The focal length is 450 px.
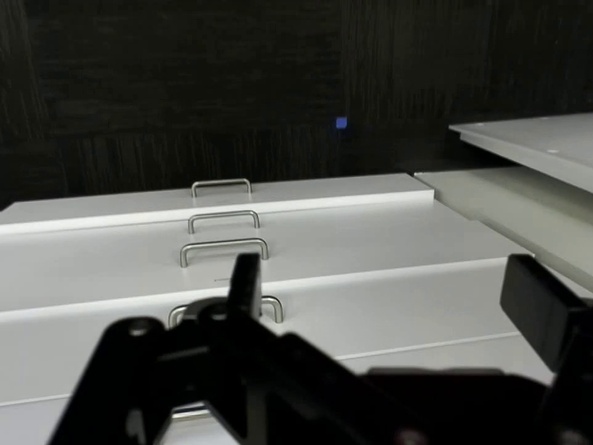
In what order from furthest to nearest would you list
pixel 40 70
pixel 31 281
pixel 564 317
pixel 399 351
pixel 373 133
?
pixel 373 133, pixel 40 70, pixel 31 281, pixel 399 351, pixel 564 317

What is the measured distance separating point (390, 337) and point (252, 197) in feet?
1.560

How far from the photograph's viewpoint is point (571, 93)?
1114 mm

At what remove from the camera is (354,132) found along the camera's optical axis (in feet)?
3.515

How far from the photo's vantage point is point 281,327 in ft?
1.466

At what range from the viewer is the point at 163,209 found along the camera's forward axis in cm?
77.9

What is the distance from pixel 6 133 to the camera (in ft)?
3.120

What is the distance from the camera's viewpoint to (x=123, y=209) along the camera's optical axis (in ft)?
2.599

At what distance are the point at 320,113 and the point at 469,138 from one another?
1.134ft

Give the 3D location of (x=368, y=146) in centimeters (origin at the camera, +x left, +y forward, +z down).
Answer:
(-17.3, 108.8, -18.2)

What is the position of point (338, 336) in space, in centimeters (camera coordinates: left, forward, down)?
(-4.0, 43.2, 10.9)

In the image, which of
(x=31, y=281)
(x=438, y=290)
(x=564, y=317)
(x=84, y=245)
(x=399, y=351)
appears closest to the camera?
(x=564, y=317)

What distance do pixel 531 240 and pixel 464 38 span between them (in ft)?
1.954

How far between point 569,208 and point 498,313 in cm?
39.2

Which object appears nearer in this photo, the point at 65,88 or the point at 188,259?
the point at 188,259

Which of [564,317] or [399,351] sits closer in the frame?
[564,317]

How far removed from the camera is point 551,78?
1.095m

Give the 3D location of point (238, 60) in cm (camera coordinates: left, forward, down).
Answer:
(12.6, 97.8, -34.8)

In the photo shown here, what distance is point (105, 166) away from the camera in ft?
3.306

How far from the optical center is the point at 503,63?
1.066 m

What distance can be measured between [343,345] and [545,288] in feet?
0.989

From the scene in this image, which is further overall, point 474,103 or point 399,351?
point 474,103

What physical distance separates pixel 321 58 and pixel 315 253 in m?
0.566
